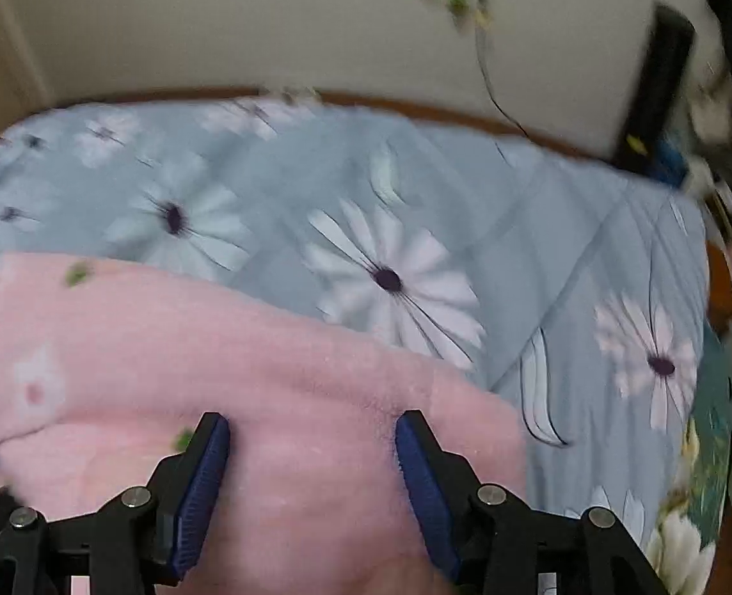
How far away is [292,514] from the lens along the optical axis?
96 millimetres

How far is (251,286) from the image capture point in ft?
1.187

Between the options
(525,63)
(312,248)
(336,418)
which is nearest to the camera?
(336,418)

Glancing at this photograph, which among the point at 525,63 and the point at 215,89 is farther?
the point at 215,89

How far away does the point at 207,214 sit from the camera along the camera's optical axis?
42.3cm

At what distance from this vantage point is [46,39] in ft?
4.769

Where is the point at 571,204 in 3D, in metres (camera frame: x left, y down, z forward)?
(-0.239, -0.109, 0.405)

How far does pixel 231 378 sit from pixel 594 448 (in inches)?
11.16

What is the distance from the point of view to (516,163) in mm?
444

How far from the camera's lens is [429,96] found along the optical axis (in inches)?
54.87

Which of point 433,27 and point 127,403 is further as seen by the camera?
point 433,27

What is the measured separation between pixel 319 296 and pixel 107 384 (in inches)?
9.12

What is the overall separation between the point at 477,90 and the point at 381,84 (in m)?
0.377

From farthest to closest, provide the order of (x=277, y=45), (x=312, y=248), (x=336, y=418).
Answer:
1. (x=277, y=45)
2. (x=312, y=248)
3. (x=336, y=418)

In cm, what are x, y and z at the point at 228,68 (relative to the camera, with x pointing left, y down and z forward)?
(58.3, -106.4, 150.7)

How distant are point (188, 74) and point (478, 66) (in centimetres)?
133.9

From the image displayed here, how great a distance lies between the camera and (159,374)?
12.5 centimetres

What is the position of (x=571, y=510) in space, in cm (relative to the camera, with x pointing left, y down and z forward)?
(-16.1, 15.3, 23.7)

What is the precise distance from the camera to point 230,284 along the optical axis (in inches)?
14.42

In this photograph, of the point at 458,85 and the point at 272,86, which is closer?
the point at 458,85

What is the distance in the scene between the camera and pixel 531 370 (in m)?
0.303

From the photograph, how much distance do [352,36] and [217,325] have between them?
4.940 ft

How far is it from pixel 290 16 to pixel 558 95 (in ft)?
3.408
